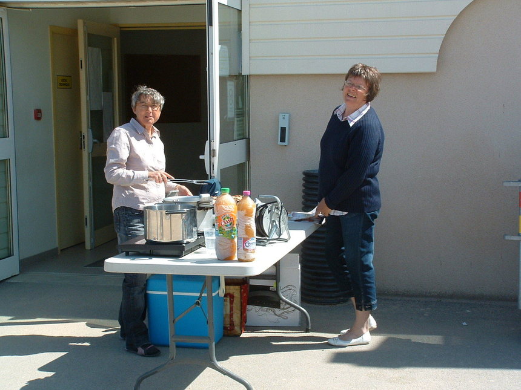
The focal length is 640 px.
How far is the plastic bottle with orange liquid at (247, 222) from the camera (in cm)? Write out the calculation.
Edges: (246, 190), (246, 262)
Real span ≈ 36.0 cm
Apparent span = 262 - 190 = 72 px
Distance from the camera = focal length × real span / apparent span = 640 × 36.0 / 72 = 320.0 cm
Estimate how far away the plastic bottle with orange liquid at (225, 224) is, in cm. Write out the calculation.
Edges: (225, 187), (225, 260)
Real span ≈ 36.7 cm
Apparent span = 260 - 187 = 73 px
Distance from the camera = focal length × real span / apparent span = 640 × 36.7 / 73 = 321.8 cm
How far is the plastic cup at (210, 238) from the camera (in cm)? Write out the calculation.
Edges: (209, 228), (210, 252)
Real span ≈ 13.4 cm
Apparent span = √((210 - 209)² + (252 - 228)²) = 24 px
Distance from the camera = focal length × real span / apparent span = 640 × 13.4 / 24 = 357.3 cm
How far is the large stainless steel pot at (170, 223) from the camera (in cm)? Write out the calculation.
Edges: (144, 222), (197, 222)
Real span ≈ 27.6 cm
Apparent span = 197 - 144 = 53 px
Distance from the camera = focal length × real span / apparent span = 640 × 27.6 / 53 = 333.3 cm
